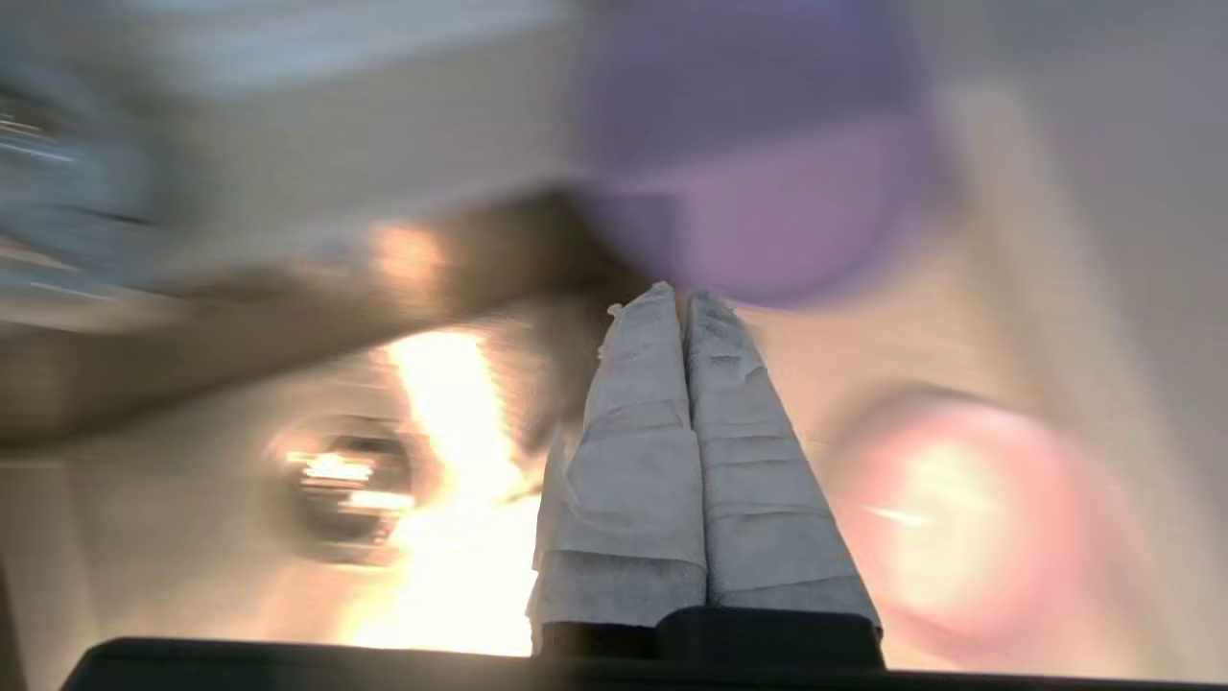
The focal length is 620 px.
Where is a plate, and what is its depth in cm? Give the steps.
Pixel: (758, 181)
Opposite edges: (595, 154), (927, 154)
Size in the image = 927 - 595 = 332 px
Physical size ≈ 19.8 cm
Depth = focal length * physical size / size in the image = 620 * 19.8 / 332 = 37.0 cm
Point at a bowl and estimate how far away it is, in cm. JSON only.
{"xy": [959, 527], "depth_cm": 33.7}
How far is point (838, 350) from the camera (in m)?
0.355
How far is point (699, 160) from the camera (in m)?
0.350
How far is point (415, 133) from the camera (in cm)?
34.1
